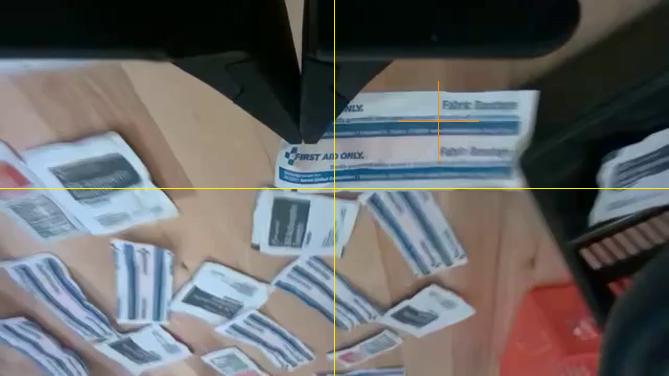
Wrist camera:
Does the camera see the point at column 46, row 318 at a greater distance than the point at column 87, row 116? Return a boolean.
True
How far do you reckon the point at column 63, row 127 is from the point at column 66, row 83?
2.3 cm.
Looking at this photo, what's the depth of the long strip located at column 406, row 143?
17.1 cm.
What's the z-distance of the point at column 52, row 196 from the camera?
17.3 cm.
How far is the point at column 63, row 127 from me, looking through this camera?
15.3 cm.
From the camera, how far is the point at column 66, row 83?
14.2 cm.
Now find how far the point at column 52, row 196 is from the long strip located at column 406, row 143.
18.3 cm.
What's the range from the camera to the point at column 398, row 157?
17.5 cm.
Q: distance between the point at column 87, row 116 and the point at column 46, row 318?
17.2 cm.
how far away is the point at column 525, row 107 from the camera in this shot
16.3 cm.
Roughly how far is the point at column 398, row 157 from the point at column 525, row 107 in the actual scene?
6.5 cm.
